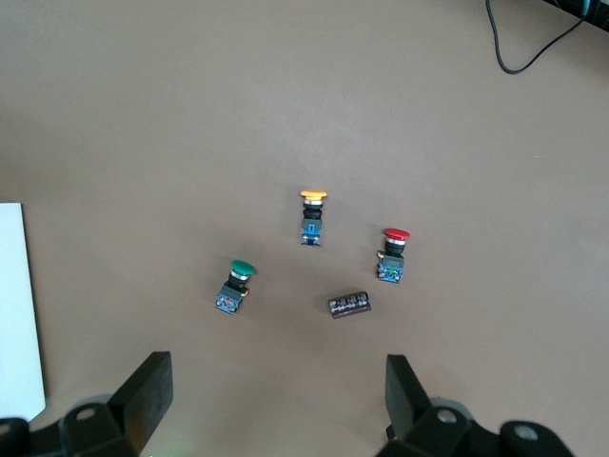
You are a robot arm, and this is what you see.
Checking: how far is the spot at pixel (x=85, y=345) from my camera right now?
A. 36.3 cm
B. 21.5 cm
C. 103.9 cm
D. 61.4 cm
D. 61.4 cm

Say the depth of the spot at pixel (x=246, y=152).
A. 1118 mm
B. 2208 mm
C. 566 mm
C. 566 mm

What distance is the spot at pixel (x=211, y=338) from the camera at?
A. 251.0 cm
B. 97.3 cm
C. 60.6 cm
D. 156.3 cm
C. 60.6 cm

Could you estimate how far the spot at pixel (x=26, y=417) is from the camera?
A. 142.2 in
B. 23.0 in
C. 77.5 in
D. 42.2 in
B. 23.0 in

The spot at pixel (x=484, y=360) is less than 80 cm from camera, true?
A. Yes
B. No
A. Yes

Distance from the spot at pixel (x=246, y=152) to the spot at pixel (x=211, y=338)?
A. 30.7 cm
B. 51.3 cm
A. 30.7 cm

